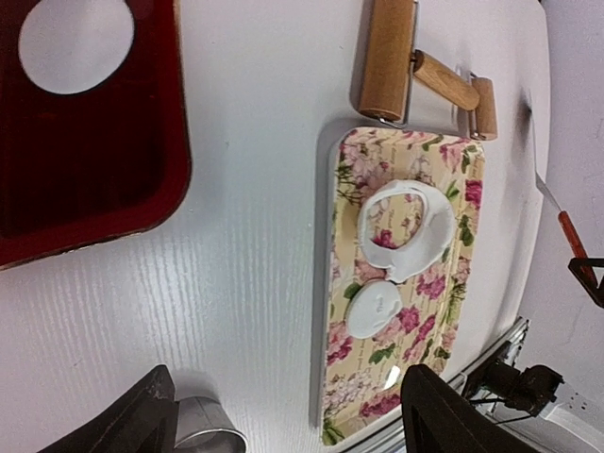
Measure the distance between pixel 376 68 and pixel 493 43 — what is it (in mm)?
260

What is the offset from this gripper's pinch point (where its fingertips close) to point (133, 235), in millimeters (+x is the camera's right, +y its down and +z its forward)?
(-83, -45, 59)

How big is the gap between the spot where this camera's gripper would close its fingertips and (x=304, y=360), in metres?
0.155

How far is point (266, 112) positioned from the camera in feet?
0.586

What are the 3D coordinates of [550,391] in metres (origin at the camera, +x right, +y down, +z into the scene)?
(0.441, 0.291, 0.375)

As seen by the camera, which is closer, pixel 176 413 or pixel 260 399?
pixel 176 413

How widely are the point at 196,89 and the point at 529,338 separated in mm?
811

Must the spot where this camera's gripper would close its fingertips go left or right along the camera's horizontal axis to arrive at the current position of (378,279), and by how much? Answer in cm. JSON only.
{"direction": "right", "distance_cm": 6.9}

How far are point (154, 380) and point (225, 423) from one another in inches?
5.07

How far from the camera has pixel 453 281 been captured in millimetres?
340

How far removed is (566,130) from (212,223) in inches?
27.52

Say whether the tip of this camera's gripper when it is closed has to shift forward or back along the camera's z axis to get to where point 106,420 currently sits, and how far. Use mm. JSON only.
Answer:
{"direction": "back", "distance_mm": 35}

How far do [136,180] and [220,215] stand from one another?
2.03 inches

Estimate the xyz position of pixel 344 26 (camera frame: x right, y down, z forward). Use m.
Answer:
(0.036, -0.135, 0.194)

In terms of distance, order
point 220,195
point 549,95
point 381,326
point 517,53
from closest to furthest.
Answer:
point 220,195, point 381,326, point 517,53, point 549,95

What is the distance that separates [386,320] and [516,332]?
1.761ft

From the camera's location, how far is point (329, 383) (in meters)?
0.258

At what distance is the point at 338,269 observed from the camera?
231mm

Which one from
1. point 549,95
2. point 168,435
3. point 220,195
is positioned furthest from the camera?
point 549,95

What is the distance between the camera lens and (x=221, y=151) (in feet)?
0.557

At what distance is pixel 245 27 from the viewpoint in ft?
0.522

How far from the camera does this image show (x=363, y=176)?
22.5 cm

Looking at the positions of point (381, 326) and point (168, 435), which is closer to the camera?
point (168, 435)

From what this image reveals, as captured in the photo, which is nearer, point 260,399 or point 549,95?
point 260,399

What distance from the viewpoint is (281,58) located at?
175 millimetres

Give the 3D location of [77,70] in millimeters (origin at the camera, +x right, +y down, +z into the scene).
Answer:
(-99, -70, 114)

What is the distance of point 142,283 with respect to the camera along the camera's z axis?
16.0 cm
